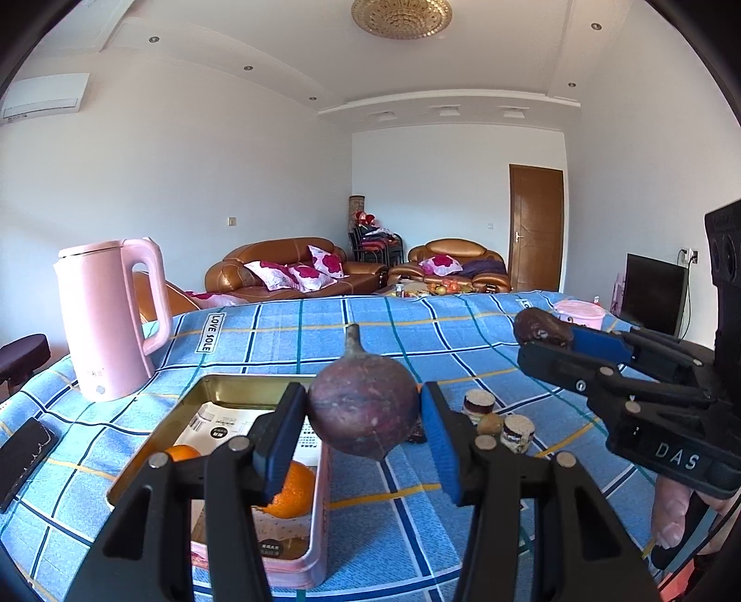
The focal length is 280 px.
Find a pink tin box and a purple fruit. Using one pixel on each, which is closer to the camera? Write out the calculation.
Pink tin box: pixel (572, 310), depth ~ 38.7 cm
Purple fruit: pixel (364, 400), depth ~ 10.1 cm
Depths: 10.1 < 38.7
Closer: purple fruit
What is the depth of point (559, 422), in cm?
23.9
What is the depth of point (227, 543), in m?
0.040
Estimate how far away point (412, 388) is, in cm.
11.2
